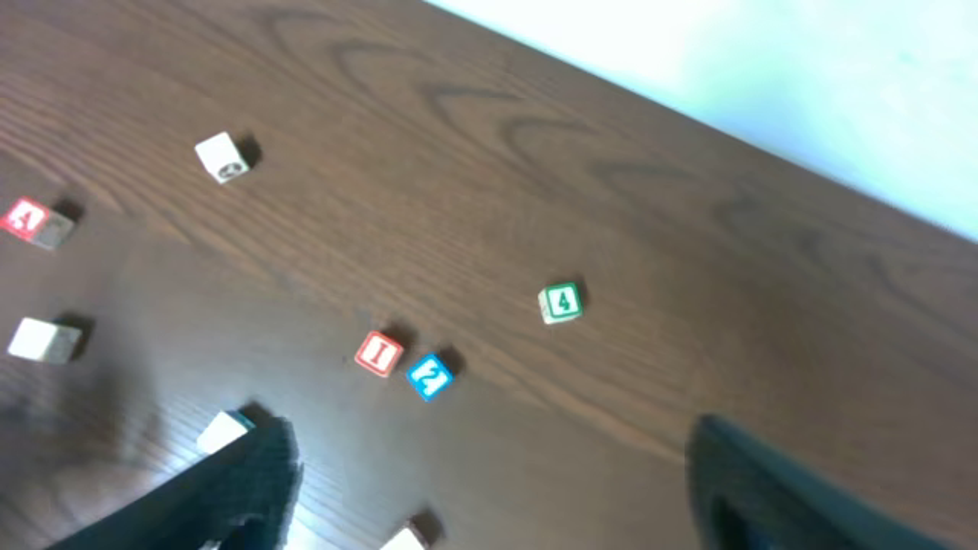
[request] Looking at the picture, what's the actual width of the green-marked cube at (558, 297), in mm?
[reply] 35mm
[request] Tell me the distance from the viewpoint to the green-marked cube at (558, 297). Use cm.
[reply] 45.0cm
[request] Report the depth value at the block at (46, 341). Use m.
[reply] 0.407m
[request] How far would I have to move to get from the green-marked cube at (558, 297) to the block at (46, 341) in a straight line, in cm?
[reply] 43.3cm
